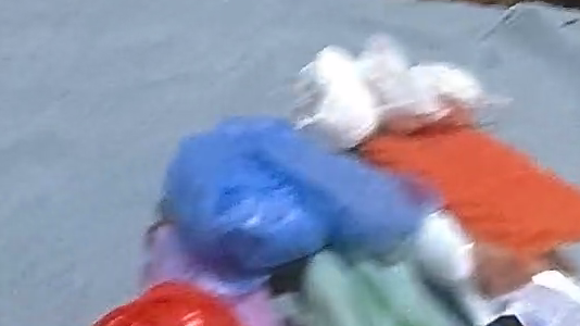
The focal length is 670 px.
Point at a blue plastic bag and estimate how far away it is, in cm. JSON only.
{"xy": [259, 198], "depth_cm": 24.9}
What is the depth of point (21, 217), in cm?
31.8
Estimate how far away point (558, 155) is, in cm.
35.4
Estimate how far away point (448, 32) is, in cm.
47.5
